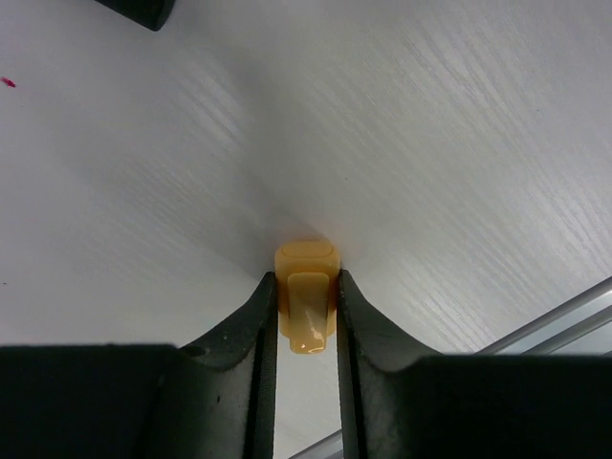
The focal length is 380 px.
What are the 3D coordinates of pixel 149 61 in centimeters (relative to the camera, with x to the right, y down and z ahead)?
(-4.7, -5.0, 10.9)

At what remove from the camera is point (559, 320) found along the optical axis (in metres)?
0.169

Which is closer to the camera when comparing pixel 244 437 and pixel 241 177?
pixel 244 437

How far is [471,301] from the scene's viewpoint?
0.162 meters

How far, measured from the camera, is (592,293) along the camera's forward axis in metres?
0.162

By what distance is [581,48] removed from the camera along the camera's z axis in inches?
4.35

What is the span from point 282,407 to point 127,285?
104 mm

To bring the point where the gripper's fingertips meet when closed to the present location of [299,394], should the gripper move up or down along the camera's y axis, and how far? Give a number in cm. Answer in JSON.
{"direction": "down", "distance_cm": 6.6}

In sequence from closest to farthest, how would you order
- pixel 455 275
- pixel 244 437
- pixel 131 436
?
pixel 131 436 < pixel 244 437 < pixel 455 275

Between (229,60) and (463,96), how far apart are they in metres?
0.072

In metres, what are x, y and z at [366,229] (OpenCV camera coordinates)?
(0.021, 0.000, 0.141)

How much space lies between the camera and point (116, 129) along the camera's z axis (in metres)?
0.119

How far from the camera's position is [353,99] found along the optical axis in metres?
0.116

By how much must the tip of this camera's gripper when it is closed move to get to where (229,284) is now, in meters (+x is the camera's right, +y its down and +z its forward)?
(-0.032, 0.003, 0.004)

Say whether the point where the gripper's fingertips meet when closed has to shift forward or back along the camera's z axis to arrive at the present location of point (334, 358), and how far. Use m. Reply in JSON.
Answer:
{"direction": "forward", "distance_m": 0.030}

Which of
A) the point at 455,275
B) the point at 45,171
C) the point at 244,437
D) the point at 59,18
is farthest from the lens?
the point at 455,275

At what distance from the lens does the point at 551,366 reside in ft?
0.110

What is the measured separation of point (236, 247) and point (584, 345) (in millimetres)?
171

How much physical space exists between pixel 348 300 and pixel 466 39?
3.33 inches

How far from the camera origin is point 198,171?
0.417 ft

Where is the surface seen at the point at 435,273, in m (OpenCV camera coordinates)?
(0.051, 0.017, 0.153)

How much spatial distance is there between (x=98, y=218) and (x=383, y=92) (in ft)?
0.358

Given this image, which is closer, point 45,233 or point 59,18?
point 59,18

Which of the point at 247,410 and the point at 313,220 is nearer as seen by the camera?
the point at 247,410

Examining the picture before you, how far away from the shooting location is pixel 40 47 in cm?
10.6

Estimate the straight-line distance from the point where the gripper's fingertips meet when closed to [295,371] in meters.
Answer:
0.061

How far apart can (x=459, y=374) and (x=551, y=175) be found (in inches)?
4.90
